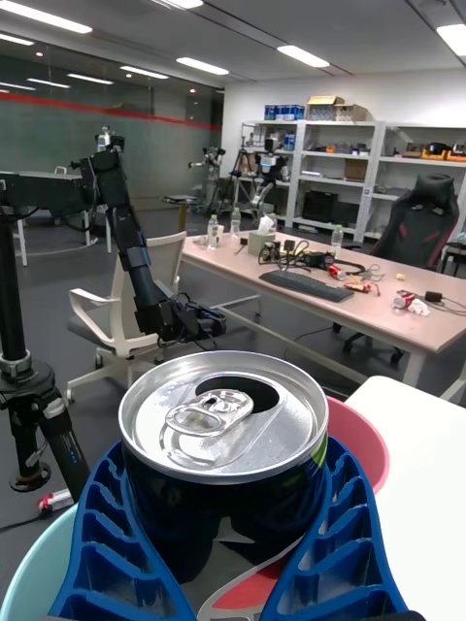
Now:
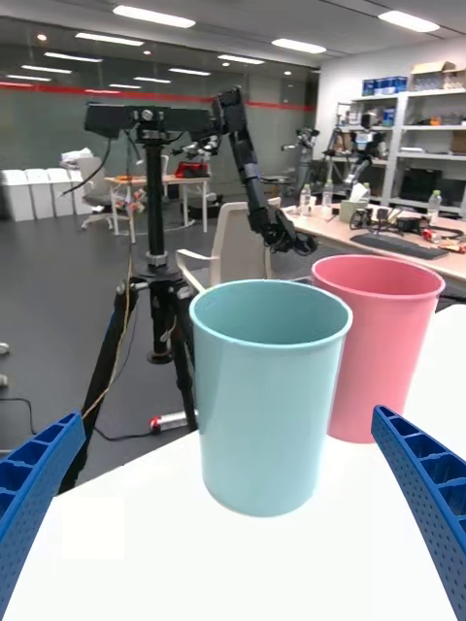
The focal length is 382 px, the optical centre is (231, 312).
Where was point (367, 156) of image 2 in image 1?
[271, 179]
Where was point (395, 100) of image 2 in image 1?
[295, 126]
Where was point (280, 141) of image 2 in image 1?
[186, 157]
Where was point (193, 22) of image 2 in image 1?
[90, 29]
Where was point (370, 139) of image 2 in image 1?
[273, 163]
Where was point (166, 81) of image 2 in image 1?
[63, 86]
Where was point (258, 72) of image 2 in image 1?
[163, 87]
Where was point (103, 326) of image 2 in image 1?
out of view
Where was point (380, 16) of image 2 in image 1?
[278, 48]
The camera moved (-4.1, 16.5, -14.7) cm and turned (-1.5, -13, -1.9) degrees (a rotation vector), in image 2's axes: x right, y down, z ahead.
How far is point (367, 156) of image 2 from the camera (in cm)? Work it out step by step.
Same point in image 1: (271, 179)
Lens distortion: small
With the camera's turn undone = (271, 179) rotated by (1.5, 13, 1.9) degrees = (368, 163)
Shift in y = 163 - 156 = 7 px, too small to triangulate
Depth by eye ≈ 544.4 cm
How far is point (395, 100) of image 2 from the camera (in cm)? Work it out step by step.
Same point in image 1: (295, 126)
Lens distortion: small
With the camera's turn undone = (295, 126) rotated by (1.5, 13, 1.9) degrees = (398, 104)
Shift in y = 104 - 100 = 4 px, too small to triangulate
Depth by eye ≈ 664.3 cm
